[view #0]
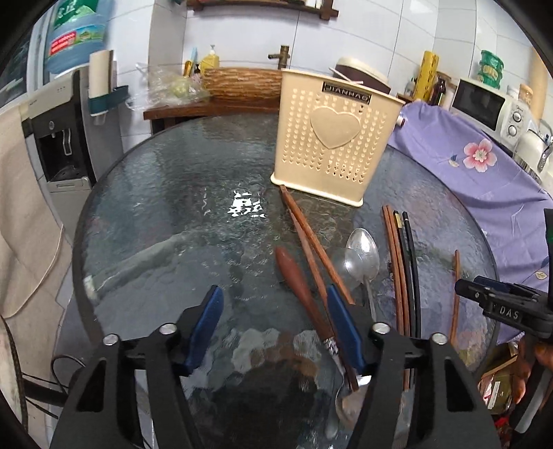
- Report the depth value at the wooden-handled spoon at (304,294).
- 162 millimetres
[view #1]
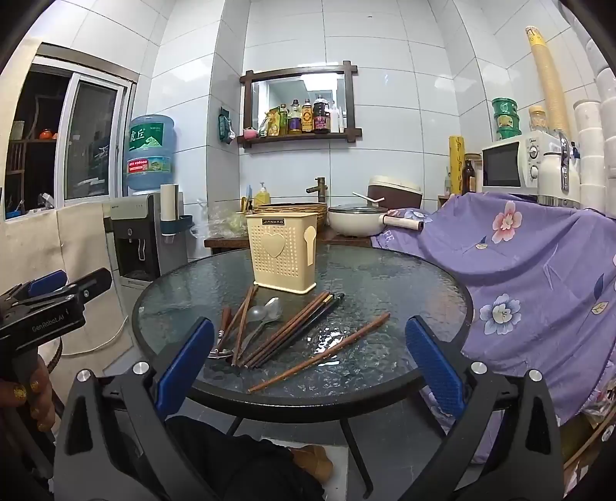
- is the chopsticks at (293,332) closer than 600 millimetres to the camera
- Yes
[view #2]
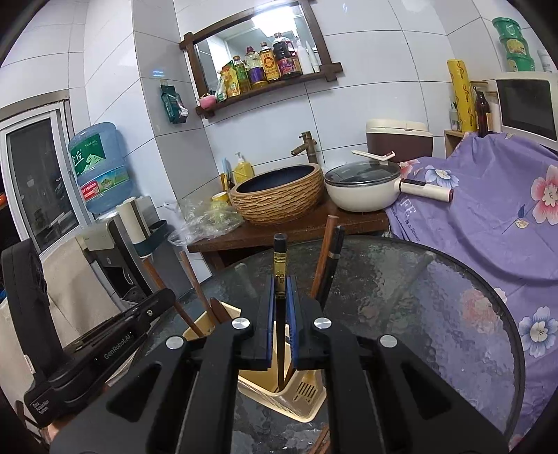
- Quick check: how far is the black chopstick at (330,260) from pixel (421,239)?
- 567 millimetres
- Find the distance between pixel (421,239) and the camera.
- 557 millimetres
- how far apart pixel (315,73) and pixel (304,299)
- 996 millimetres
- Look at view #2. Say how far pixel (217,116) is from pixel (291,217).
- 732 millimetres
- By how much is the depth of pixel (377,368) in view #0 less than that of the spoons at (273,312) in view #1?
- 315 millimetres
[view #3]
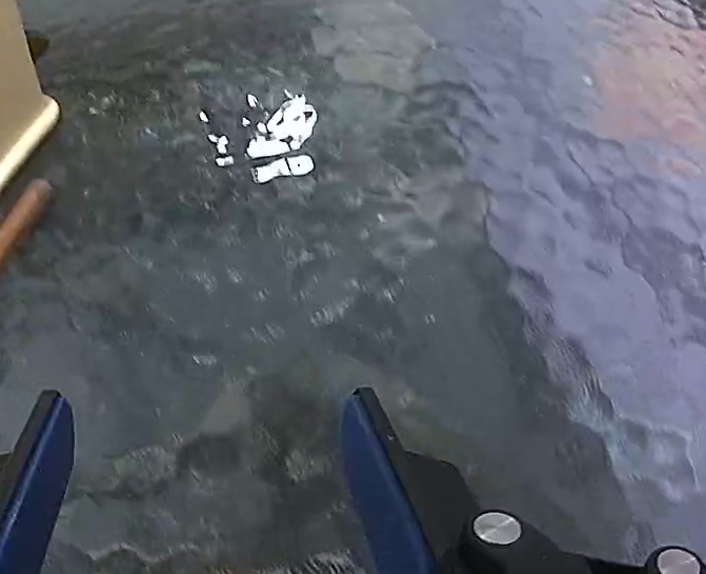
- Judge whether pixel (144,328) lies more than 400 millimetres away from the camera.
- No
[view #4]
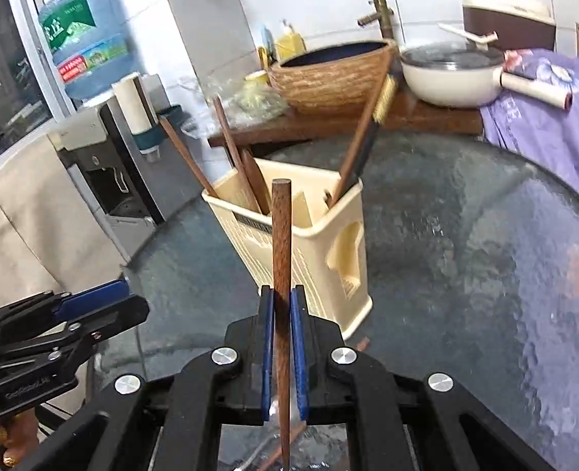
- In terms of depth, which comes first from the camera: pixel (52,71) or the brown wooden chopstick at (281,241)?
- The brown wooden chopstick at (281,241)
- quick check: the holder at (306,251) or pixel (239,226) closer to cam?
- The holder at (306,251)
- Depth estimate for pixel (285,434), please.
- 172 millimetres
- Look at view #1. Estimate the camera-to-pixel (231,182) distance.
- 1366 millimetres
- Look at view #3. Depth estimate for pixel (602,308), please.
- 174 millimetres
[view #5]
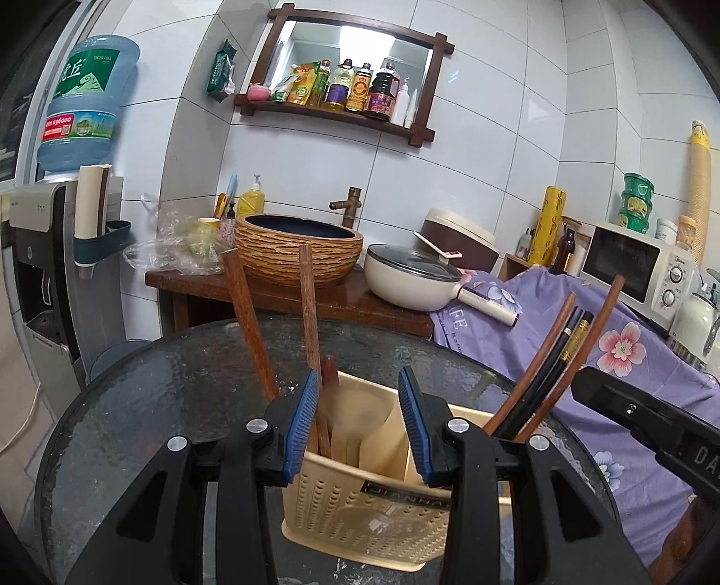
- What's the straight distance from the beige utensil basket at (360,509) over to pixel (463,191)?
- 1164 millimetres
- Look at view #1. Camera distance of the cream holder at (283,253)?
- 467 millimetres
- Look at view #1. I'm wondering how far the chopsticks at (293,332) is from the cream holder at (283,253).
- 179 millimetres
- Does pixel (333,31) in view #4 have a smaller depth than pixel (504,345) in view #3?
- No
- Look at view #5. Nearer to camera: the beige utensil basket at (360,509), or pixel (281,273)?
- The beige utensil basket at (360,509)
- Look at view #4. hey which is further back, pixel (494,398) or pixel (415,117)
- Pixel (415,117)
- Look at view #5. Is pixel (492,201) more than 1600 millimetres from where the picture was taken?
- No
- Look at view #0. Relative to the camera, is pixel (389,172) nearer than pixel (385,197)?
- No
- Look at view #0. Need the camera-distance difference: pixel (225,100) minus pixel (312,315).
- 537 millimetres
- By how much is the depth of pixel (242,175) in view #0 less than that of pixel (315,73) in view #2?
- 474 millimetres
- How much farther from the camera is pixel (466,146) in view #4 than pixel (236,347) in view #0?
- 388 millimetres
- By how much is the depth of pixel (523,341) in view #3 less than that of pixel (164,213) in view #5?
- 425 millimetres
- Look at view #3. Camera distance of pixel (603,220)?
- 195 millimetres
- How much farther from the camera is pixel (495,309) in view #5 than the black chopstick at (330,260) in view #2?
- 506 millimetres
